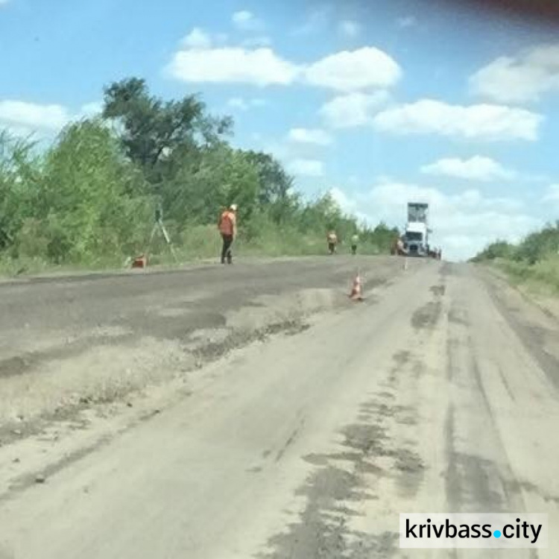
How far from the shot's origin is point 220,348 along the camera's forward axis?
1354 cm

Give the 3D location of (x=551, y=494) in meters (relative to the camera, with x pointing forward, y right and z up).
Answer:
(7.17, 1.77, -1.39)

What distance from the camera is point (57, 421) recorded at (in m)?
8.41

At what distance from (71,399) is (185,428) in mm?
1414

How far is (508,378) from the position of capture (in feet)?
42.4

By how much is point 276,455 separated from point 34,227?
25790mm

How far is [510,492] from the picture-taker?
712cm

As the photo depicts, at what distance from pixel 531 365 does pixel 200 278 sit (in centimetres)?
1155

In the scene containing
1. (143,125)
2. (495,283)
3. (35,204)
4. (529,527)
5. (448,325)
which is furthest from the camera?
(143,125)

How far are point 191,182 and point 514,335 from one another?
117 feet

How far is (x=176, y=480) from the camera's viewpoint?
6.81 m

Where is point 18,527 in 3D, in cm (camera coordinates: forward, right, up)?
(564, -133, -127)

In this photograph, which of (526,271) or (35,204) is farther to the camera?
(526,271)

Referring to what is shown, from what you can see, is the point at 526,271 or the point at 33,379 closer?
the point at 33,379

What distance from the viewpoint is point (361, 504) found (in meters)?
6.53

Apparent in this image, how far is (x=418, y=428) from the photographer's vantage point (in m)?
9.16

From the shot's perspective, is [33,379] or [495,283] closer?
[33,379]

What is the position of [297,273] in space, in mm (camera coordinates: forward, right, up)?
(31953, 506, 183)

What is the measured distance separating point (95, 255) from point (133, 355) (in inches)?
906

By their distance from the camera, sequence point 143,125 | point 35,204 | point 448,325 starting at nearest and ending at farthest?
point 448,325, point 35,204, point 143,125

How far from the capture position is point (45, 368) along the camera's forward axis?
1059 centimetres

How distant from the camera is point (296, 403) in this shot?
9914 mm

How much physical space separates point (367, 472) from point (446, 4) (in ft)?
12.3
